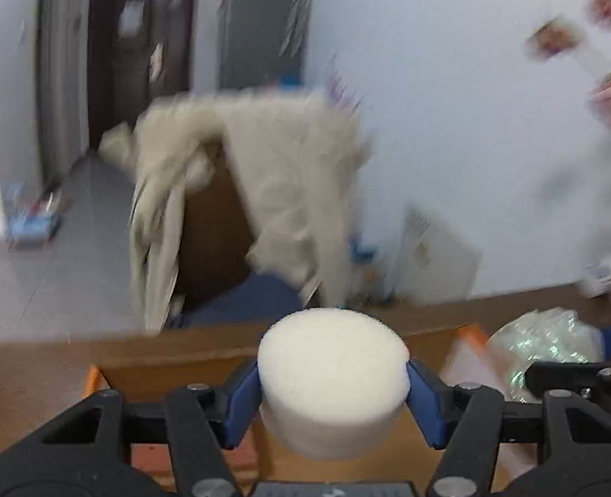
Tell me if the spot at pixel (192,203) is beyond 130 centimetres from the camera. No.
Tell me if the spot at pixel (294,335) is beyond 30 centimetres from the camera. No.
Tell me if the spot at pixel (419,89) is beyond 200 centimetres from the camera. No.
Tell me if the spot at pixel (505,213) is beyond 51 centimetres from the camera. Yes.
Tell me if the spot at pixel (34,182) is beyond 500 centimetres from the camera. No.
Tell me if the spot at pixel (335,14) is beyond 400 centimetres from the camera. No.
